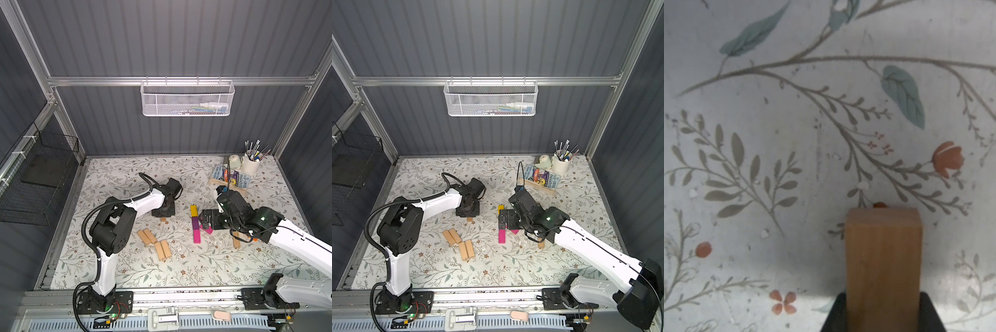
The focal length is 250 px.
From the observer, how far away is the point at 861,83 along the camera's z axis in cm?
8.5

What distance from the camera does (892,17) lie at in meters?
0.079

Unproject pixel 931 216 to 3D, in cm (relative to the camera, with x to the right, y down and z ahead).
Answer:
(3.9, 1.8, 8.8)

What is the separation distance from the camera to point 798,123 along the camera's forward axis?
3.66 inches

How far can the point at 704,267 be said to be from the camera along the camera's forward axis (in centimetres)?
11.5

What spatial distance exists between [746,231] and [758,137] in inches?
1.41

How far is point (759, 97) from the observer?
0.095 metres

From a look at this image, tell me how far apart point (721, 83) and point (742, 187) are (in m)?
0.036

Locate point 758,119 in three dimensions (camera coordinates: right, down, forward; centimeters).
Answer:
(-2.5, -1.6, 9.6)

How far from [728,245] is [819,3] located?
9.2cm

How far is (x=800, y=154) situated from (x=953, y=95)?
59 millimetres

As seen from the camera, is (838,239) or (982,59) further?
(838,239)

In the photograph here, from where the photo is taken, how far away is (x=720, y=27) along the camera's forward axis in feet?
0.305

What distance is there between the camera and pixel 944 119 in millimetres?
80

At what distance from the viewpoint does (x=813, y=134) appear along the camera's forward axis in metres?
0.093

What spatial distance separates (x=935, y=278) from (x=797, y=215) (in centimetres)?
6.0

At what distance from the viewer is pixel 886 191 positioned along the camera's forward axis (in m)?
0.090

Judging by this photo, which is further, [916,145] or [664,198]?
[664,198]

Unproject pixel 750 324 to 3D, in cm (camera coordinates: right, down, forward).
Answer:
(-3.3, 6.4, 11.5)

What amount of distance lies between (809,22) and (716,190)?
0.068 meters

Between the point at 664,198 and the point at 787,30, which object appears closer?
the point at 787,30
